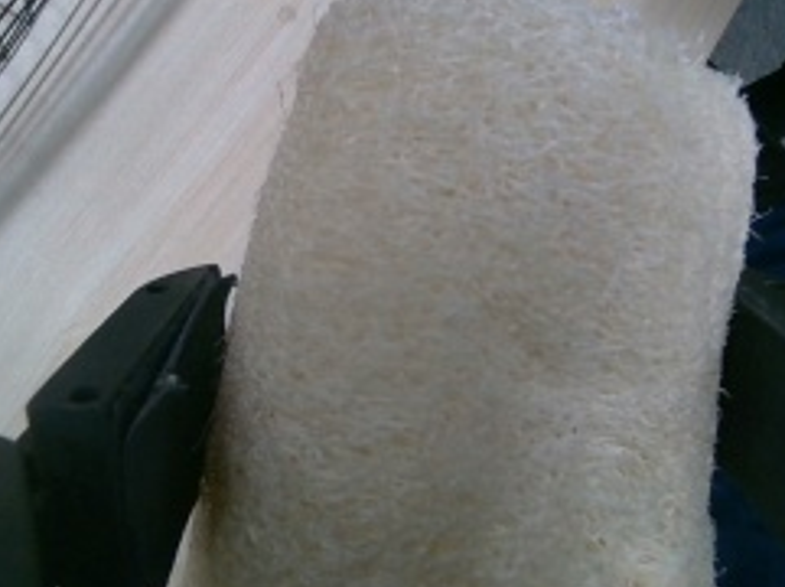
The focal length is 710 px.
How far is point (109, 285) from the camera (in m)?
0.225
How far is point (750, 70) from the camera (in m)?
1.113
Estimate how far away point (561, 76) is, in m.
0.075
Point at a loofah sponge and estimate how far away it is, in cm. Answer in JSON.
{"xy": [454, 500], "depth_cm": 7.3}
